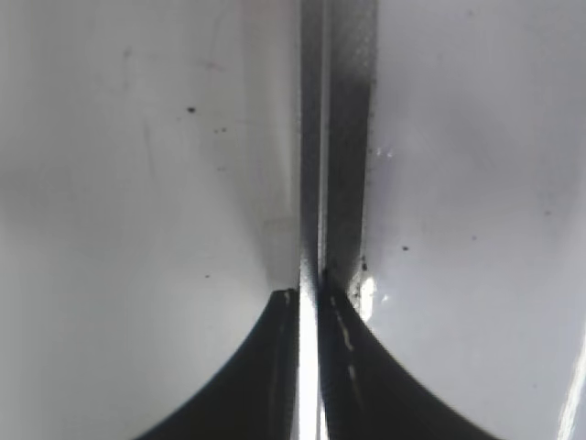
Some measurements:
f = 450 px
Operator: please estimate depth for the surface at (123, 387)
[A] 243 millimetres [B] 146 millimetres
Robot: B
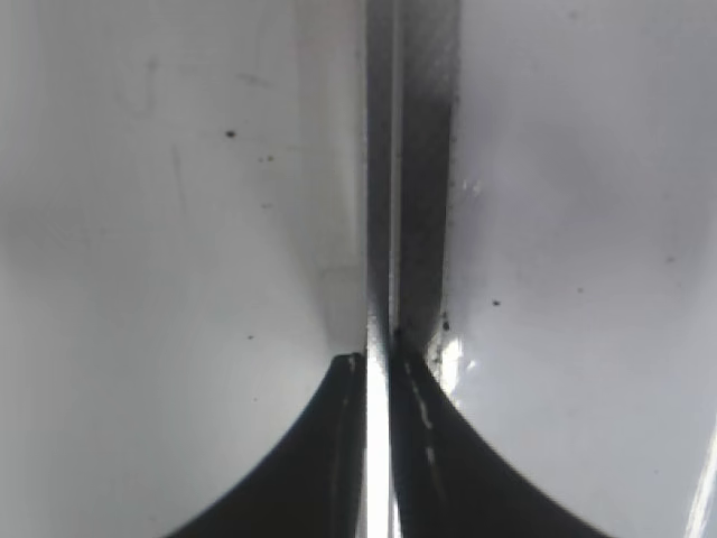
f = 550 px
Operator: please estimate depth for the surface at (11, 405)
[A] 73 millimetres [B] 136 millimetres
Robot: B
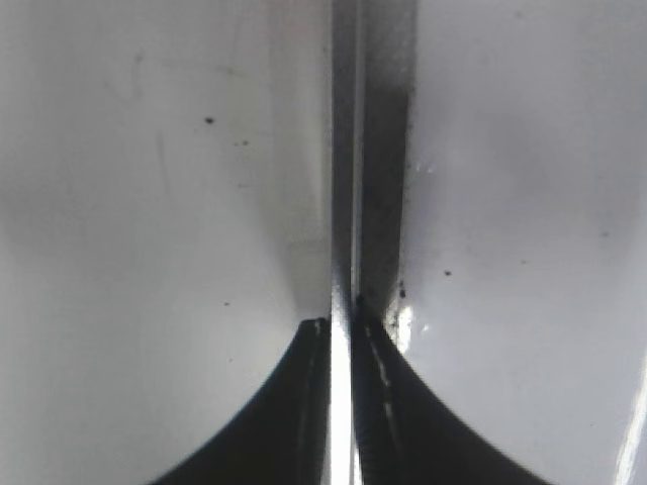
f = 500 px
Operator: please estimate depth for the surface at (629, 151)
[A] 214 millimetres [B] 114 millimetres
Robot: B
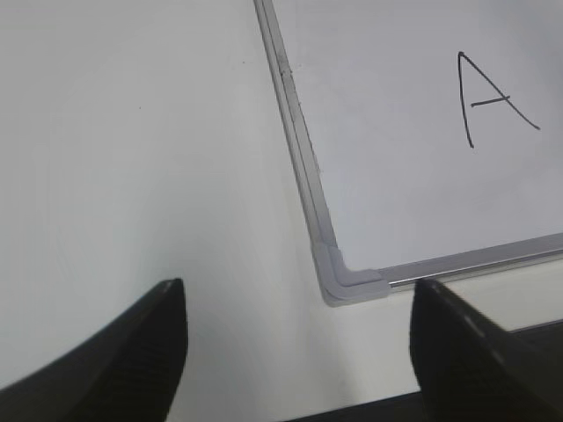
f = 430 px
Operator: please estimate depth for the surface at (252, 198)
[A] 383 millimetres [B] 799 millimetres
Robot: A
